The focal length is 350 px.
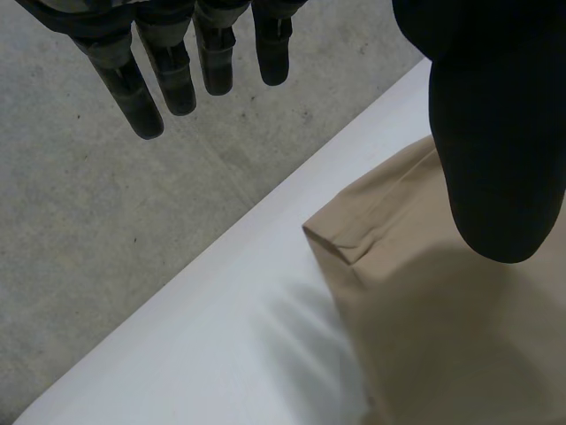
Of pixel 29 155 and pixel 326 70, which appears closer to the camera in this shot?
pixel 29 155

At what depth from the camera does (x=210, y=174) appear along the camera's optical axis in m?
0.672

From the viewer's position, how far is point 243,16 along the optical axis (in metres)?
0.668

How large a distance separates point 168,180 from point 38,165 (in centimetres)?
20.5

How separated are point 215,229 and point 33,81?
0.386m

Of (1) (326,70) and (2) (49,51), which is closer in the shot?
(2) (49,51)

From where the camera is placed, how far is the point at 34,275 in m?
0.578

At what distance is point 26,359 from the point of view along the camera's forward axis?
0.586 metres

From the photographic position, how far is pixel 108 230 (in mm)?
613

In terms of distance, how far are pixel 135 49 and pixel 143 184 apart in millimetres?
236

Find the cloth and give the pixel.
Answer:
(442,336)

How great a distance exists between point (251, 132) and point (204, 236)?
0.744 ft

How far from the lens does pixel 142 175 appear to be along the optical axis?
626 mm

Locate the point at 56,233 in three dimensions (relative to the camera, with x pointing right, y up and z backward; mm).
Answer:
(-386, -30, -584)

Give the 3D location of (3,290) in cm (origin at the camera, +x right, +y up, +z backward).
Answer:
(-45.9, -12.4, -56.4)

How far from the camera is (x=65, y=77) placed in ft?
1.864

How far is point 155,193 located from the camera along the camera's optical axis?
2.089 feet
